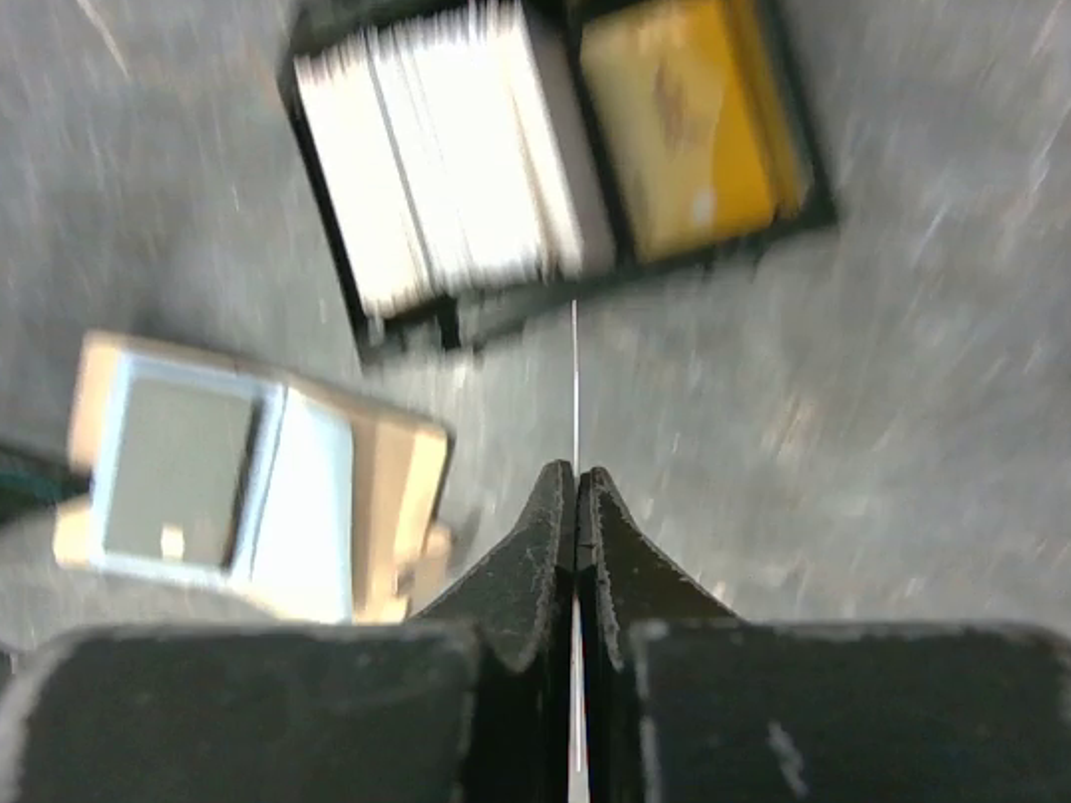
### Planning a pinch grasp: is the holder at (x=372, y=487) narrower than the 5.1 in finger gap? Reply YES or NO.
YES

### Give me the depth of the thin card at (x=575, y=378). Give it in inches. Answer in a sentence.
The depth of the thin card at (x=575, y=378) is 12.7 in.

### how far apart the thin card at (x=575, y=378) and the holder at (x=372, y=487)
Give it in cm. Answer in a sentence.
The 3D distance between the thin card at (x=575, y=378) and the holder at (x=372, y=487) comes to 10.4 cm.

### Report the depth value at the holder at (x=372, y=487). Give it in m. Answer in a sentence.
The distance between the lens and the holder at (x=372, y=487) is 0.343 m.

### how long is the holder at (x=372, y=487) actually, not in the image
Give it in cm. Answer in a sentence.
The physical length of the holder at (x=372, y=487) comes to roughly 16.3 cm.

